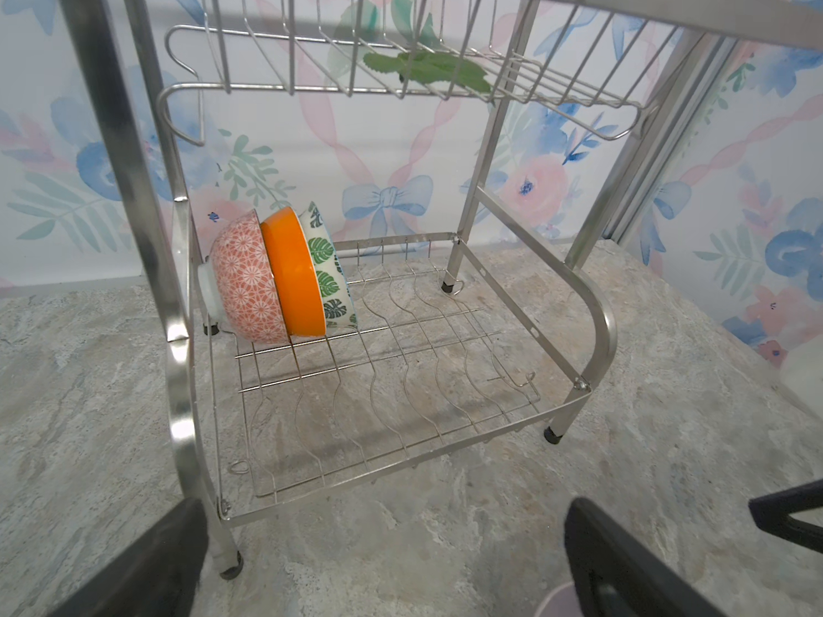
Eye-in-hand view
Determine whether the orange bowl at [282, 230] or the dish rack is closer to the camera.
[A] the orange bowl [B] the dish rack
[A] the orange bowl
need distance the pink-patterned bowl at [241, 270] to the green leaf-print bowl at [341, 318]
[A] 9.1 centimetres [B] 4.3 centimetres [C] 19.4 centimetres
[A] 9.1 centimetres
How wide does the hand have to open to take the orange bowl at [282, 230]?
[A] 1.2 centimetres [B] 0.7 centimetres [C] 3.2 centimetres [D] 1.9 centimetres
[C] 3.2 centimetres
Do you know how wide the pink-patterned bowl at [241, 270] is?
[A] 2.3 centimetres [B] 4.5 centimetres [C] 8.8 centimetres [D] 17.1 centimetres
[B] 4.5 centimetres
The pink-patterned bowl at [241, 270] vs the green leaf-print bowl at [341, 318], which is nearer the lens?
[A] the green leaf-print bowl [B] the pink-patterned bowl
[B] the pink-patterned bowl
